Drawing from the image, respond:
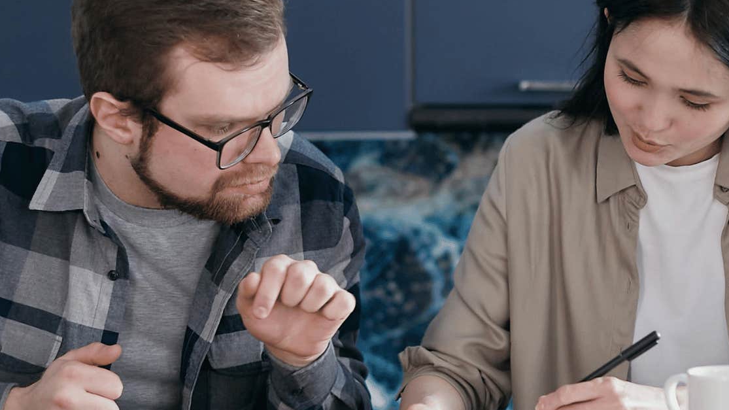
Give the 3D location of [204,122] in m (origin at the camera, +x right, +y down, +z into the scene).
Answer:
(-0.21, -0.11, 1.42)

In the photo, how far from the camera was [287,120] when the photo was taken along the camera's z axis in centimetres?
152

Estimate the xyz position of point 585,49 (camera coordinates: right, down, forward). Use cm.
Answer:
(42, -29, 208)

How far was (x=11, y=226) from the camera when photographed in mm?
1528

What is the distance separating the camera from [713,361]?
5.09 feet

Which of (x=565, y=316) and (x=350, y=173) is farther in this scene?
(x=350, y=173)

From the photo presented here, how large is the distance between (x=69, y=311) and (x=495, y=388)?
24.1 inches

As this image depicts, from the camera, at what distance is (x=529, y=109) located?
217 cm

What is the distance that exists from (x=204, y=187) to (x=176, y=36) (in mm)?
201

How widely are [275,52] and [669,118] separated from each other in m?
0.53

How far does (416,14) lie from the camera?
2.16 metres

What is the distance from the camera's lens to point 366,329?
2529mm

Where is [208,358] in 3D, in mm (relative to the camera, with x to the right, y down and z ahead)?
(-220, 217, 1534)

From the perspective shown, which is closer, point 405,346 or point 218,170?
point 218,170

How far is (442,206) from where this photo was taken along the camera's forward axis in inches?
99.9

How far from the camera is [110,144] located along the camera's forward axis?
159 cm

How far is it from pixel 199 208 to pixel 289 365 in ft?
0.87

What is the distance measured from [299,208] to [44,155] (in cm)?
38

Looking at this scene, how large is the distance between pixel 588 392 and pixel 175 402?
0.66m

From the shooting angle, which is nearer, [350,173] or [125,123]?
[125,123]

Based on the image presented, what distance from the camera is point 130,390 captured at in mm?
1553

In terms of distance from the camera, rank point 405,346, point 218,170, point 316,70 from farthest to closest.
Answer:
point 405,346
point 316,70
point 218,170

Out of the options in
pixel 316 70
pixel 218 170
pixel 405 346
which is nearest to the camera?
pixel 218 170
